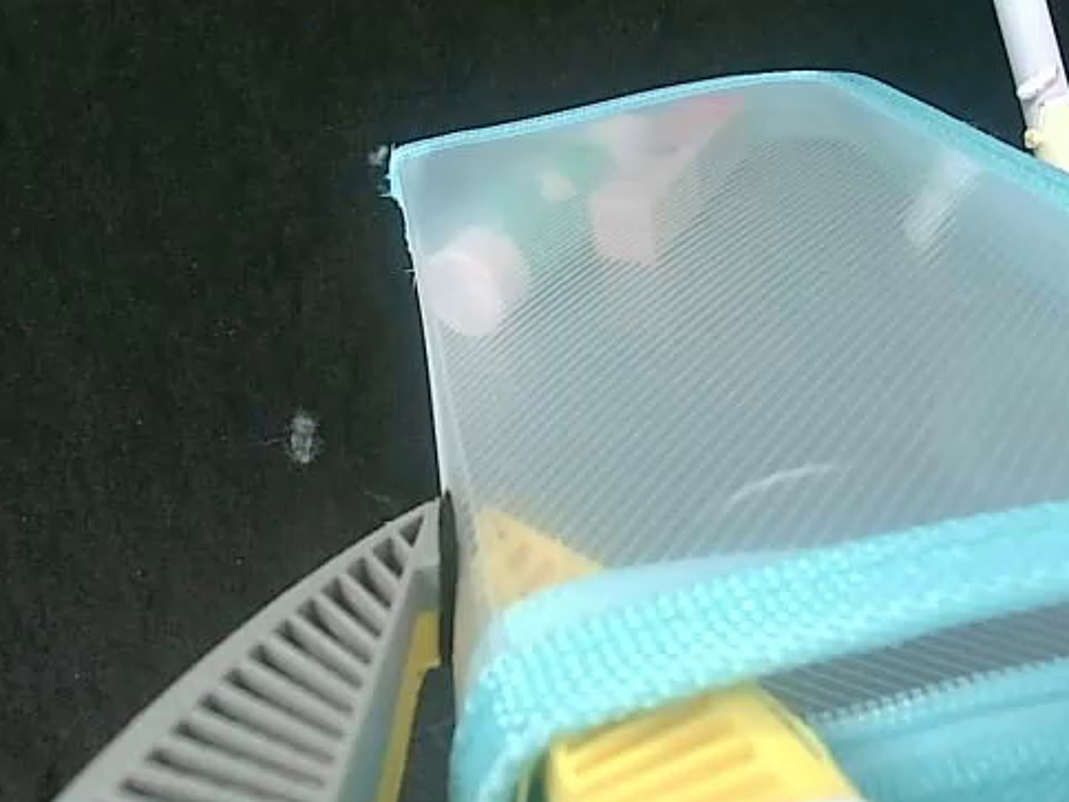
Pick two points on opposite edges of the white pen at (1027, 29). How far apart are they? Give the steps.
Physical size ≈ 1.5 cm
Edge pixels: (1001, 36), (1053, 23)
Size in the image = sqrt((1053 - 1001)^2 + (36 - 23)^2) = 54 px
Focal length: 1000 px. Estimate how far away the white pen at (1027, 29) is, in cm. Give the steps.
Depth = focal length * physical size / size in the image = 1000 * 1.5 / 54 = 27.8 cm
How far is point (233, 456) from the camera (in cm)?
28.5
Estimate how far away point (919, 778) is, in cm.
10.4
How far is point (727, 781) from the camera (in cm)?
7.9
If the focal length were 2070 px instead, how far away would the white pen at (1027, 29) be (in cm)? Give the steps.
Depth = focal length * physical size / size in the image = 2070 * 1.5 / 54 = 57.5 cm
